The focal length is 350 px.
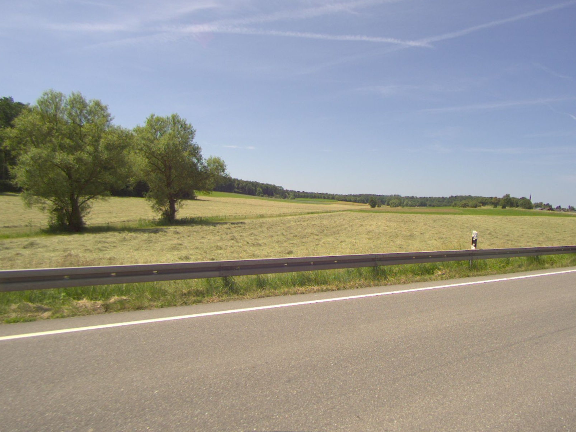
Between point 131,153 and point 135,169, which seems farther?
point 131,153

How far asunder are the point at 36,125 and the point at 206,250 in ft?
66.0

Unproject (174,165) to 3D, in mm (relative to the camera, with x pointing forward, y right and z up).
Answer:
(46658, -14980, 6383)

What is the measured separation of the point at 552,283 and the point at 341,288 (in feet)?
17.8

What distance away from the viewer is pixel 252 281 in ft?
28.6

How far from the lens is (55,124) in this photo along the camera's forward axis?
31.1m

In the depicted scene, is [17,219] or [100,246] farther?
[17,219]

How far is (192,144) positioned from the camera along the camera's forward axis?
4806 cm

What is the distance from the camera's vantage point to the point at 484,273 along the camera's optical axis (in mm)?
10195

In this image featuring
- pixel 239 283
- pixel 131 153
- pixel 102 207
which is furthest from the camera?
pixel 102 207

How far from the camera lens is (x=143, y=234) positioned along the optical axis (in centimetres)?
2871

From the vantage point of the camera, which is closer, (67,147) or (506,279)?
(506,279)

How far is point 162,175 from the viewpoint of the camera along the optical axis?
149 feet

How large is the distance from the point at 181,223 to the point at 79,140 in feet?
46.5

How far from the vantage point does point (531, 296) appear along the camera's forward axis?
7175 millimetres

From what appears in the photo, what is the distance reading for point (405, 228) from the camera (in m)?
52.6

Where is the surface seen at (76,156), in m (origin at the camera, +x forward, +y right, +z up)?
(33.57, -20.14, 5.43)

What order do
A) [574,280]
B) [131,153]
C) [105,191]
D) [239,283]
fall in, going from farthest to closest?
1. [131,153]
2. [105,191]
3. [574,280]
4. [239,283]

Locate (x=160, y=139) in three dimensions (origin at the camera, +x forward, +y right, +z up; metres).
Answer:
(42.06, -15.21, 8.78)

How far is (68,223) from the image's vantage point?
108 feet

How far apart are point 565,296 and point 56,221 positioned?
36.3m

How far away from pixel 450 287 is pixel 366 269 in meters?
1.89

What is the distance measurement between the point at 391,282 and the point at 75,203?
3367cm
